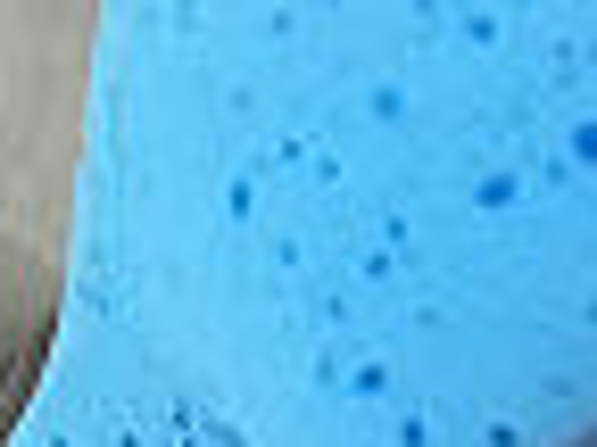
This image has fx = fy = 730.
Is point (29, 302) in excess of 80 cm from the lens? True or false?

false

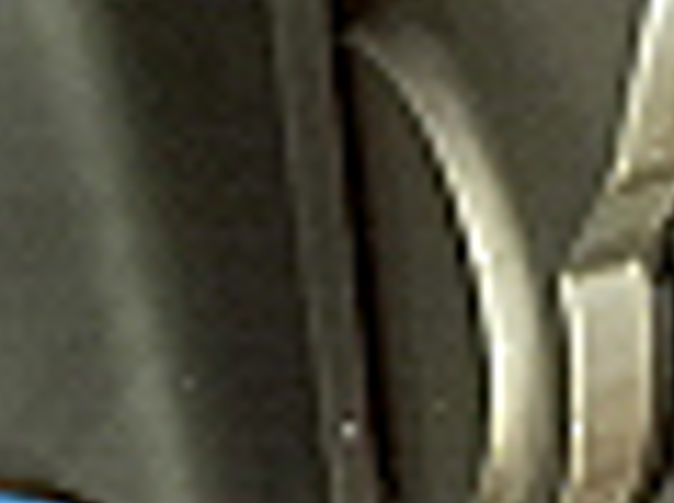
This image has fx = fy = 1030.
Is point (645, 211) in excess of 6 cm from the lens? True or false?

true

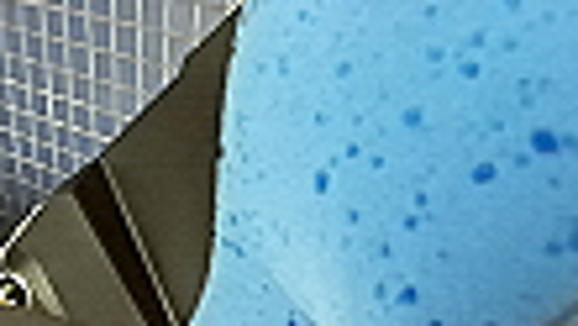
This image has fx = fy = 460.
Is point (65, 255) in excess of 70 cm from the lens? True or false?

false

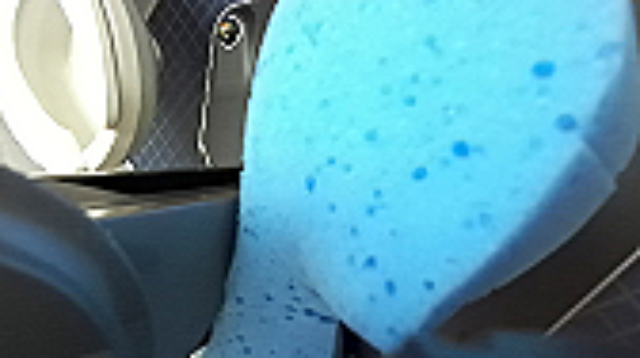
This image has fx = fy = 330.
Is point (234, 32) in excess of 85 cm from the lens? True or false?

false

